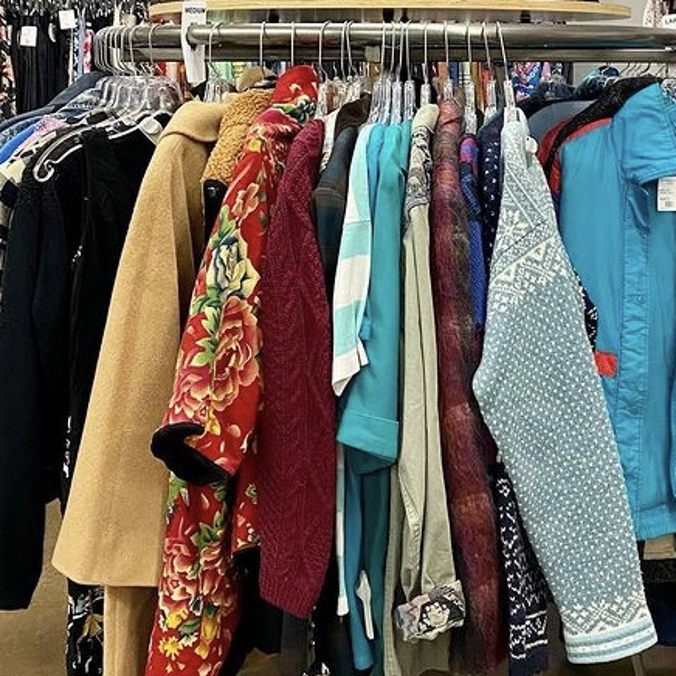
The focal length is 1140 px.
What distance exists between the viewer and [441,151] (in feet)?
5.22

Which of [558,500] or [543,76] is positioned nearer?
[558,500]

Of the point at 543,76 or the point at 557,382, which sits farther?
the point at 543,76

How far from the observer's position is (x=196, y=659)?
1615 millimetres

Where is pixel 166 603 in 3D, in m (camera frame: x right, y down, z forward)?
(-0.23, 0.36, 1.59)

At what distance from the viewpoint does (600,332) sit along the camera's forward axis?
1.67 metres

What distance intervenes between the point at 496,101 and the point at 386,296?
2.21 feet

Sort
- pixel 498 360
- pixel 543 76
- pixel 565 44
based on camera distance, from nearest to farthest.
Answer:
pixel 498 360 < pixel 565 44 < pixel 543 76

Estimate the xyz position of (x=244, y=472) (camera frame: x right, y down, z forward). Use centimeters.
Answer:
(-13, 18, 159)

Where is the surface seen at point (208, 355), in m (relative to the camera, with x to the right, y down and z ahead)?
(-0.17, 0.02, 1.51)

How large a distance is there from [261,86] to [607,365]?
0.91m

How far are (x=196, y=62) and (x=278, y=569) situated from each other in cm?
84

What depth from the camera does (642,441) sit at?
5.56ft

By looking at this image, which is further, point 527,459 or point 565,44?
point 565,44

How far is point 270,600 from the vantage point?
154cm

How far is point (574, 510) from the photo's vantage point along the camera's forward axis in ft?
5.05

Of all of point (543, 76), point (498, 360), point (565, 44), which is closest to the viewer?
point (498, 360)

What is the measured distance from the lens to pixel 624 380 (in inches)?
65.9

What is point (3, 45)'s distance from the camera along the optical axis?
4.11 metres

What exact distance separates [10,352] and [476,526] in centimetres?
72

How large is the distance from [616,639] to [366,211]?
679 mm

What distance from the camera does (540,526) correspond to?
1.54 metres

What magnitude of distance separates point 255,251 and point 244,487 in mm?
324
